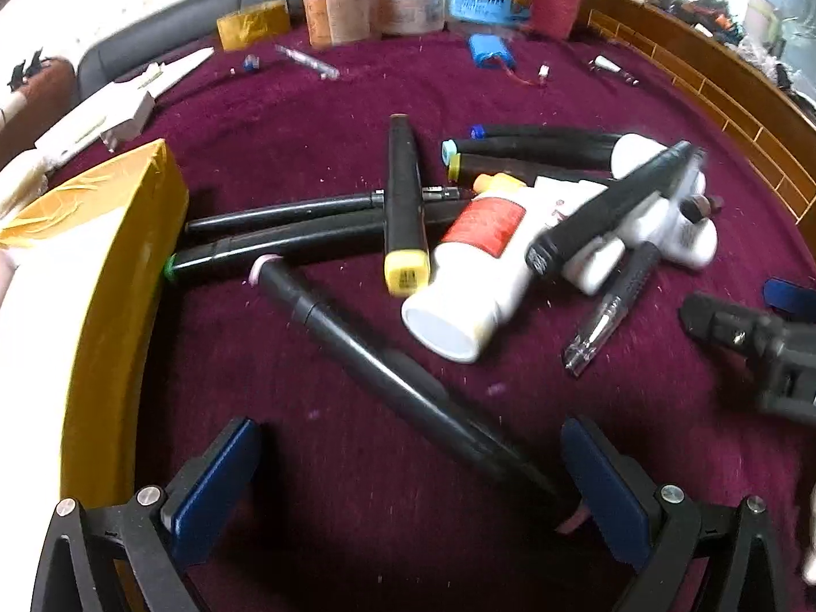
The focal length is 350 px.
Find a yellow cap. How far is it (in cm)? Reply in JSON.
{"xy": [406, 270], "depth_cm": 10.6}
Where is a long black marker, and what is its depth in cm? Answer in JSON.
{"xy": [394, 376], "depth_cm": 10.8}
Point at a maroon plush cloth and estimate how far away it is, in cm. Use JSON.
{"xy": [371, 562], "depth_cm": 9.2}
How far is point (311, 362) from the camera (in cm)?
12.6
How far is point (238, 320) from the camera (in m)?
0.134
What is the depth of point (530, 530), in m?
0.097
